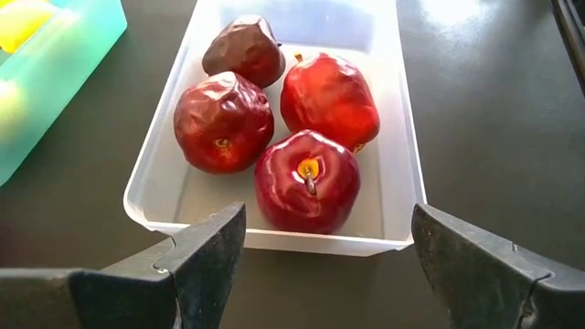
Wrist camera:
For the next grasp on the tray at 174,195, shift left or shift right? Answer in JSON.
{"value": "left"}
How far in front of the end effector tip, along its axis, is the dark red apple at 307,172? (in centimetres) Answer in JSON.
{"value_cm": 7.0}
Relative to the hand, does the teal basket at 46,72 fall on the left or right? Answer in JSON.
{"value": "left"}
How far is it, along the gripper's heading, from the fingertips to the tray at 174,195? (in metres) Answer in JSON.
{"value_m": 0.122}
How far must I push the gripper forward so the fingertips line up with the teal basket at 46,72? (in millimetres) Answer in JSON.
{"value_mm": 169}
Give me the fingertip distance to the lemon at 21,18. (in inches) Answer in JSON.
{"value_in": 13.9}
